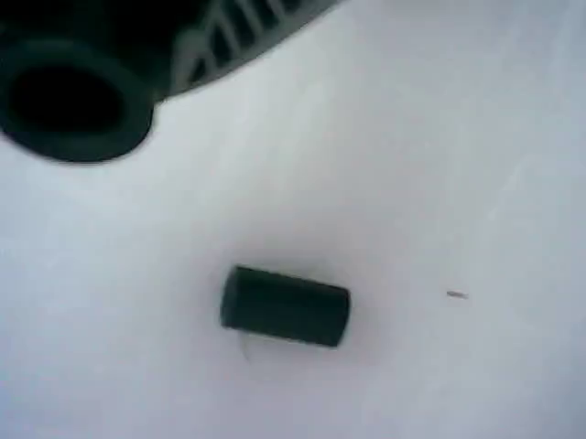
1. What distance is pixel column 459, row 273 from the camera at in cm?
27.1
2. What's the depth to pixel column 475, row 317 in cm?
26.6
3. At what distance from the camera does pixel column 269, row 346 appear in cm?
26.2
